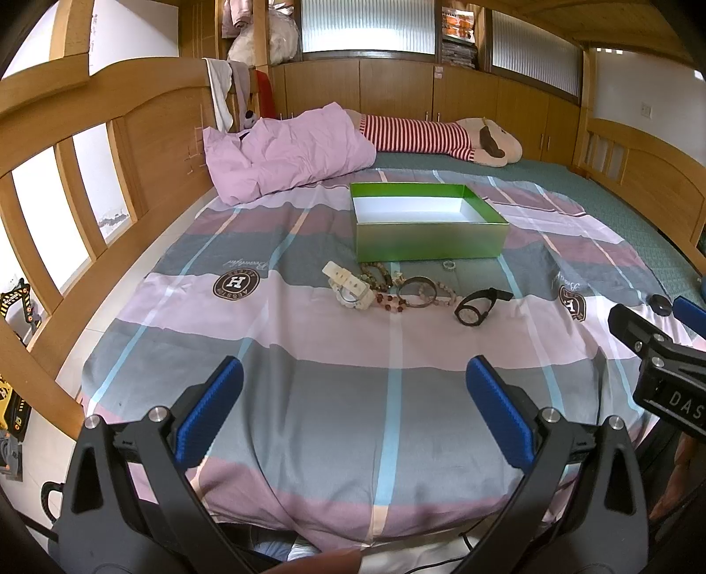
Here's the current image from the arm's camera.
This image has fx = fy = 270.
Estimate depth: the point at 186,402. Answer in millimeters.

About 70 mm

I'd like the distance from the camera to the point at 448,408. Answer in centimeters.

About 25 cm

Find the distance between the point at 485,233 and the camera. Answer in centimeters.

About 42 cm

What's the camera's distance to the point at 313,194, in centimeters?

About 70 cm

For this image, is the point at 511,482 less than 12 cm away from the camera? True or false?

False

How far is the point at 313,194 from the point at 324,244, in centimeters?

About 27 cm

